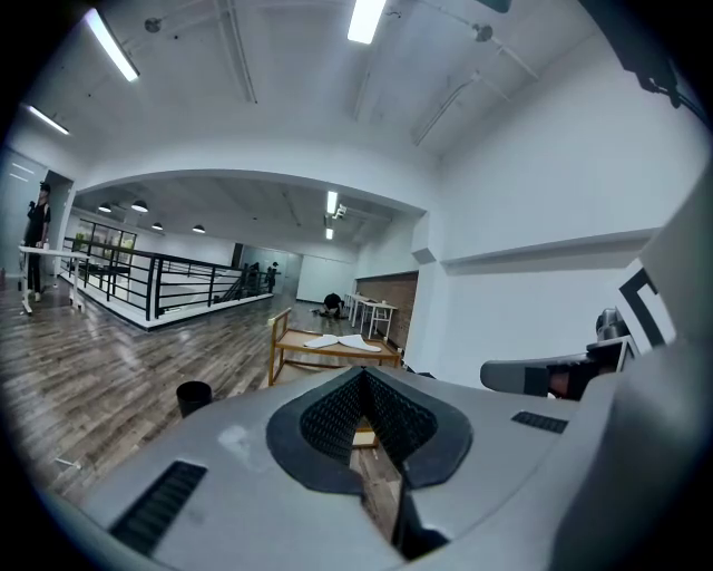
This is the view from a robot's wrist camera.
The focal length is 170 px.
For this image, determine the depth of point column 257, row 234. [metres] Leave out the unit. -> 5.00
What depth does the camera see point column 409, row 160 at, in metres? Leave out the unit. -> 1.93
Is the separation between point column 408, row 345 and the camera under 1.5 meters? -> nope
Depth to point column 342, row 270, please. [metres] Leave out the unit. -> 6.02
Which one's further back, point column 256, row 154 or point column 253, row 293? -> point column 253, row 293
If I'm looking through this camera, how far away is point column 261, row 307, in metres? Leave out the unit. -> 4.40
